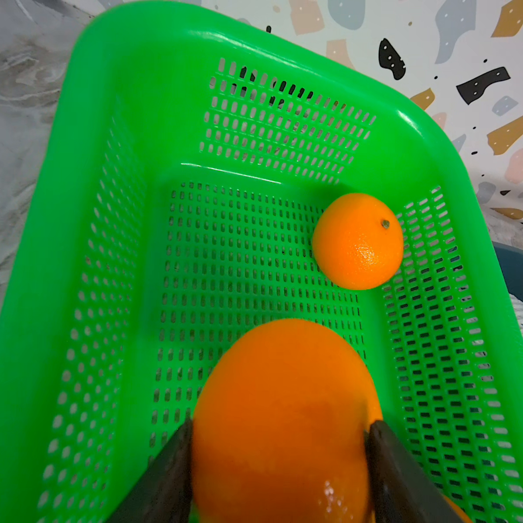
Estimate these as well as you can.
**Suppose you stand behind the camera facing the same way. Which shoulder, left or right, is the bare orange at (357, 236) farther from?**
left

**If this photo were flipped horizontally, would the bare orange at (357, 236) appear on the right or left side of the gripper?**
left

